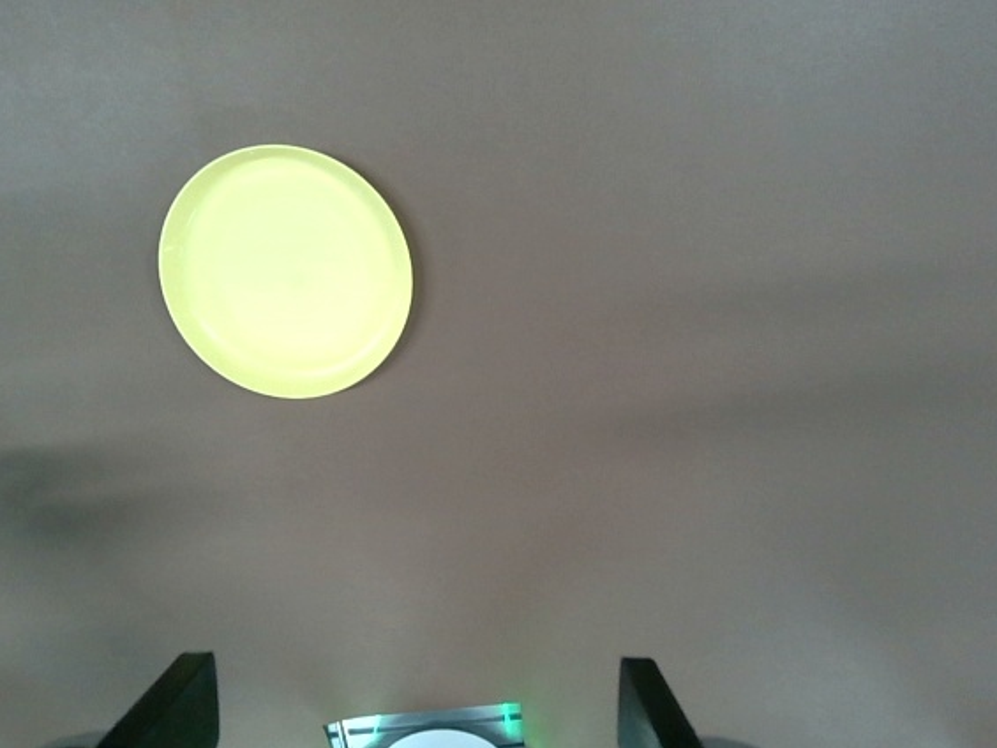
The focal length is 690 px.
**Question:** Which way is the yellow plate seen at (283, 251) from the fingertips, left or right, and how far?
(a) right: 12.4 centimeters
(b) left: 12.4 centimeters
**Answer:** (b)

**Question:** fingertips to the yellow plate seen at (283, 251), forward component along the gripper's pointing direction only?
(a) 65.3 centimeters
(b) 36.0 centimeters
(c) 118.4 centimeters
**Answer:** (b)

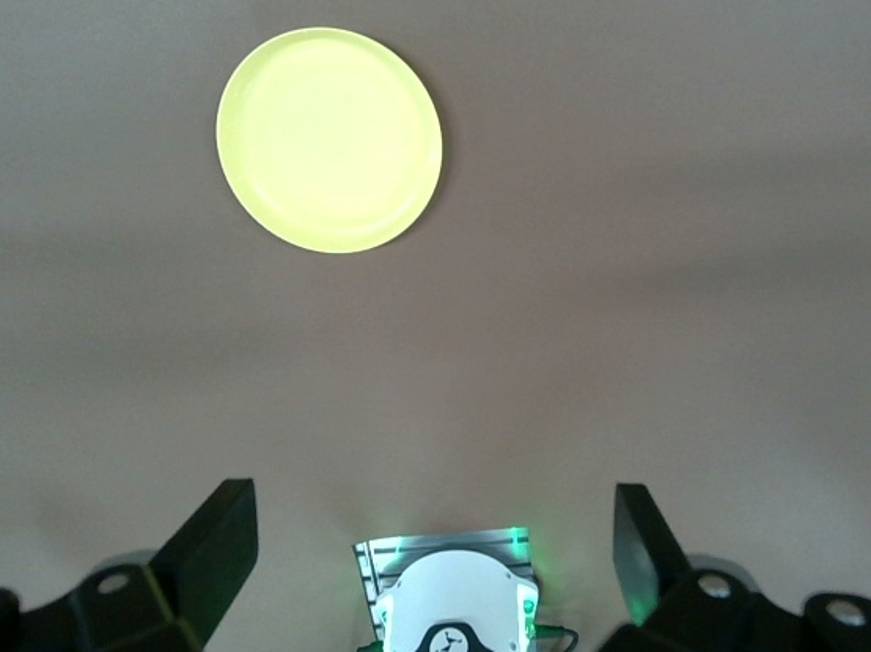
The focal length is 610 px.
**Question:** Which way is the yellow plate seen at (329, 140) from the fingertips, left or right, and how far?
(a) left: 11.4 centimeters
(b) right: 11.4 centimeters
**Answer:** (a)

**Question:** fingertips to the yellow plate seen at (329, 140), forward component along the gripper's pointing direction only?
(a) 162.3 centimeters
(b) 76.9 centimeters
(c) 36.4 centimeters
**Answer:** (c)

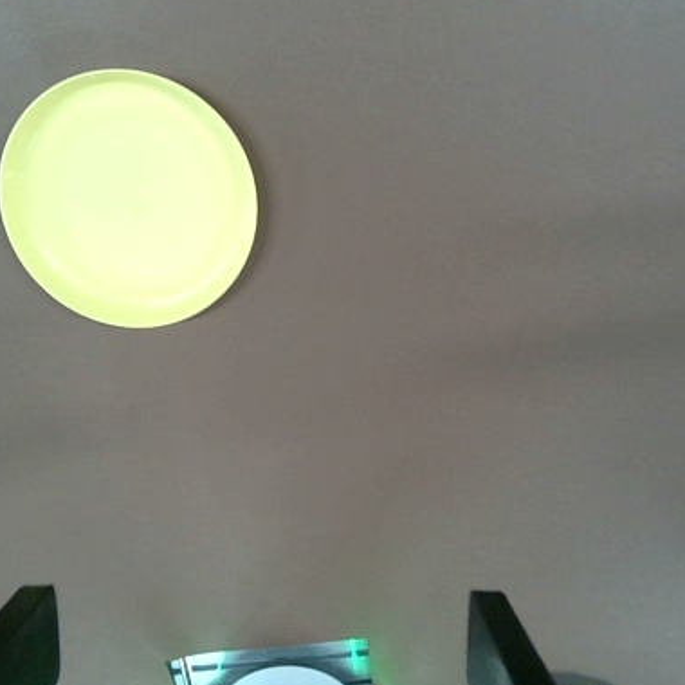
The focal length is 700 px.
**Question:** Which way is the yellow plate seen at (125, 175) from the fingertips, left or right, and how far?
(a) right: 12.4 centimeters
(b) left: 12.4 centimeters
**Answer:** (b)

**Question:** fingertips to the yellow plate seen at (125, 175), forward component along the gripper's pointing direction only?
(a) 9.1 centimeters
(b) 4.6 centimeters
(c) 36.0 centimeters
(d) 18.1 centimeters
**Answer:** (c)

